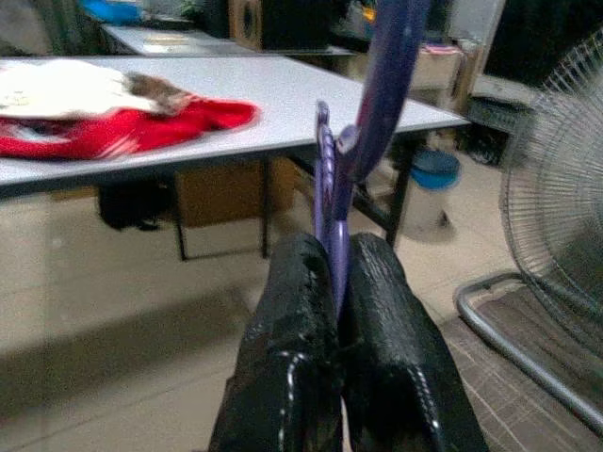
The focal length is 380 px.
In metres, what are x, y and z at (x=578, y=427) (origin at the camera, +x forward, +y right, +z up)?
(0.490, 0.354, -0.264)

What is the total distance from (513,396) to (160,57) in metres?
1.018

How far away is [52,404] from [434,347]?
43.22 inches

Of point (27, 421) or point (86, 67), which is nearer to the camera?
point (86, 67)

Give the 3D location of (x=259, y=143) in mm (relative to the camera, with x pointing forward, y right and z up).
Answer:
(473, -51, 96)

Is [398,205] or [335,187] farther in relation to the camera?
[398,205]

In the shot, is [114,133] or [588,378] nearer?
[114,133]

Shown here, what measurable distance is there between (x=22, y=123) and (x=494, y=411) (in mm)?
672

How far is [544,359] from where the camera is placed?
0.573 m

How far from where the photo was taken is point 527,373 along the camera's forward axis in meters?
0.551

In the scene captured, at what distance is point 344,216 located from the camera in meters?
0.079

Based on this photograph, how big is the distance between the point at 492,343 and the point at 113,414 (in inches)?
32.27

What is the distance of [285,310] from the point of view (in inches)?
2.51

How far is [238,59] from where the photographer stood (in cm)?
100.5

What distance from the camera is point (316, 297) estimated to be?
0.066 metres

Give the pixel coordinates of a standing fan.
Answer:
[556, 179]

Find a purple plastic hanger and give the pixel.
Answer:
(350, 159)

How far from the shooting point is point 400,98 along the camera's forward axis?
54mm

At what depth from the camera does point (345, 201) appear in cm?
7.5
